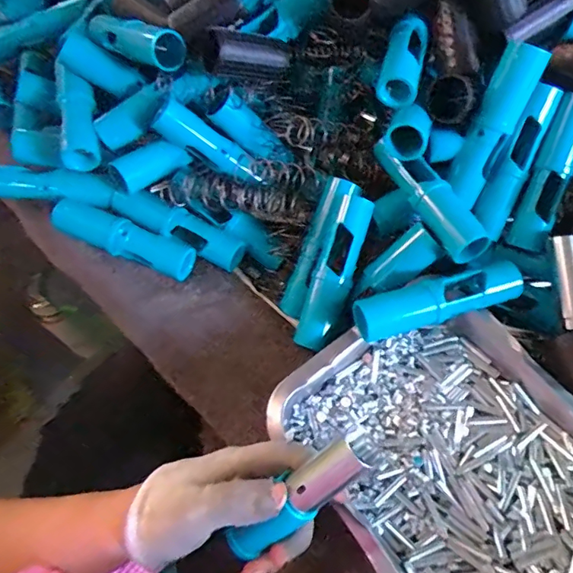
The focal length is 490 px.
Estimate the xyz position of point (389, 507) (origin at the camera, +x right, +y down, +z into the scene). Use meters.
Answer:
(0.068, 0.146, 0.324)

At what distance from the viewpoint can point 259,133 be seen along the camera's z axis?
0.41m

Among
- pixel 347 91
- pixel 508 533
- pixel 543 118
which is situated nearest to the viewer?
pixel 508 533

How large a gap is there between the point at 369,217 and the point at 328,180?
5.8 cm

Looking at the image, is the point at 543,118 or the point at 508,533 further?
the point at 543,118

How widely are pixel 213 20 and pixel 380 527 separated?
38.3cm

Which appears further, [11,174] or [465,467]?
[11,174]

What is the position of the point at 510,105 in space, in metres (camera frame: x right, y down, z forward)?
(0.160, -0.130, 0.340)

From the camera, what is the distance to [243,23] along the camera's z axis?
1.259 ft

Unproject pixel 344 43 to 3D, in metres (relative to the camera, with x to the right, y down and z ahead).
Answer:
(0.048, -0.202, 0.398)

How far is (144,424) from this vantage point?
0.69m

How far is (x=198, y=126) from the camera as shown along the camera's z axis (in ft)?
1.29

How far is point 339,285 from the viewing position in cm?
36.5

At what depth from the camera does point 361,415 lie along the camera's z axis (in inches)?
13.83

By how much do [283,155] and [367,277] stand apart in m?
0.12

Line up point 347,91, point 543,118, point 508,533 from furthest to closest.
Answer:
point 347,91 → point 543,118 → point 508,533

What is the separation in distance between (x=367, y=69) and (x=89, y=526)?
40.2cm

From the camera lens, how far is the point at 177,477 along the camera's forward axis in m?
0.30

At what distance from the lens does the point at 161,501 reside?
0.966 feet

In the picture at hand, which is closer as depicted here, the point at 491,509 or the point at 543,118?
the point at 491,509

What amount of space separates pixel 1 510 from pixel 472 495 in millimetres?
320

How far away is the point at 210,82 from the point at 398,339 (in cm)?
24.9

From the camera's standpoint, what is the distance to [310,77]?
402 mm
